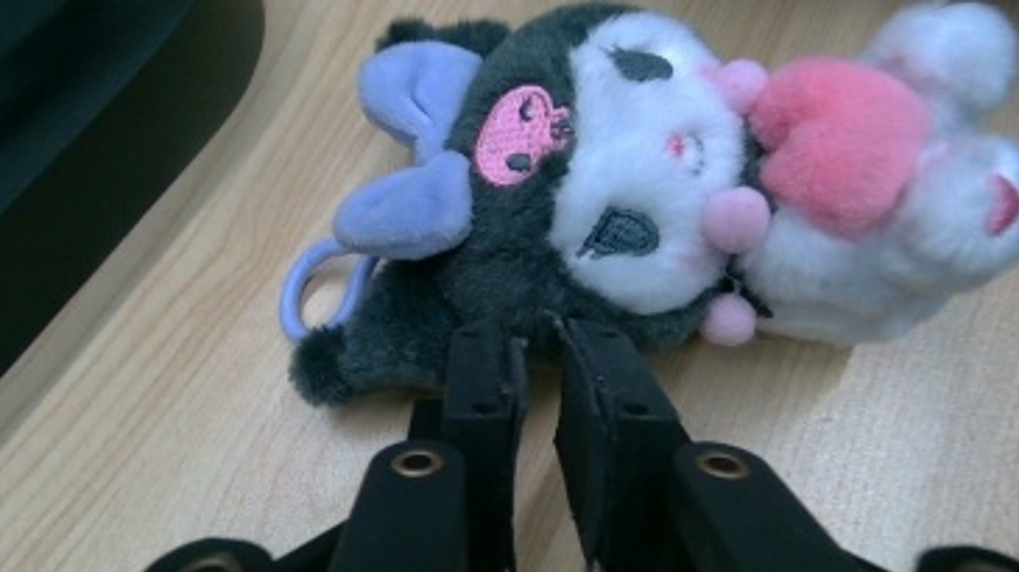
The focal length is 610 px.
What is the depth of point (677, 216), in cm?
10.2
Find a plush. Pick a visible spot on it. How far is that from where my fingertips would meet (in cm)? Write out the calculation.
Where the fingertips would meet: at (526, 375), depth ≈ 11.4 cm
Plush: at (668, 193), depth ≈ 10.2 cm
Forward = object depth − fingertip depth = 10.2 − 11.4 = -1.2 cm
Right of the fingertips ≈ 2.3 cm
Down from the fingertips ≈ -3.1 cm
Straight-line distance = √(forward² + right² + down²) = √((-1.2)² + 2.3² + (-3.1)²) = 4.0 cm
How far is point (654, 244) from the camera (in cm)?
10.4
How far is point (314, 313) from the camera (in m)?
0.151
